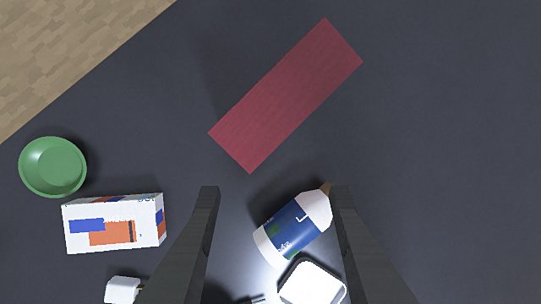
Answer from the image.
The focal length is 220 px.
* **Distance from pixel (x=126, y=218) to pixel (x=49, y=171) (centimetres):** 10.2 cm
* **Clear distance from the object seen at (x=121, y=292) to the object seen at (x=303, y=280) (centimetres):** 15.0 cm
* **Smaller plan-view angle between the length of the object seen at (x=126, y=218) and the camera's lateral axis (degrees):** 3°
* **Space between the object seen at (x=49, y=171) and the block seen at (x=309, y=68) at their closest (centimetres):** 14.5 cm
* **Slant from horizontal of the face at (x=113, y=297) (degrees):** 1°
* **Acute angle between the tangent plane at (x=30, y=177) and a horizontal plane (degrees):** 49°
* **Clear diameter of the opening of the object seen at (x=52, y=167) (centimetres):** 5.9 cm
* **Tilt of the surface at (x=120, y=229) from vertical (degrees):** 90°
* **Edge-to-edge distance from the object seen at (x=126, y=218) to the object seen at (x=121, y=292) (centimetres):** 4.0 cm
